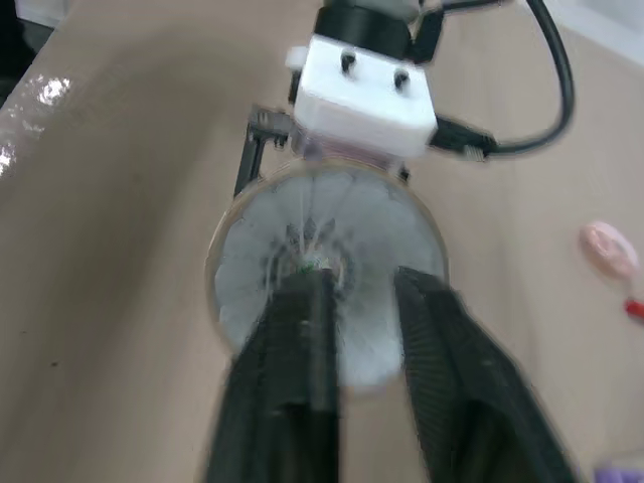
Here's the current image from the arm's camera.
### Distance from camera: which is greater, the spot at <385, 53> or the spot at <328, 55>? Reply in plain English.
The spot at <385, 53> is the farther one.

### I'd like to know the distance between the spot at <99, 254> and the point at <322, 252>. Reply in plain English.
Roughly 13.9 centimetres in a straight line.

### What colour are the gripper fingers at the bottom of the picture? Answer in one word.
Black

### Camera distance of the spot at <99, 254>? Reply in plain English.
The spot at <99, 254> sits about 20.2 centimetres away.

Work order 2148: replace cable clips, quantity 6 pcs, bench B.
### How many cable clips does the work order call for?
6 pcs

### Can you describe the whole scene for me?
Two dark gripper fingers reach up from the bottom towards a round, pale grey object with a tan rim on a smooth beige surface. Behind it is a white block-shaped part with black fittings and a thick black cable. A small pink object and a bit of something red are near the right edge, and something with purple on it is in the lower right corner.

### 9 centimetres — is the point at <322, 252> closer than that to the camera?
no

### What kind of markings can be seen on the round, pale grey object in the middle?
It has faint lines spreading out from its centre, with darker smudges around the middle.

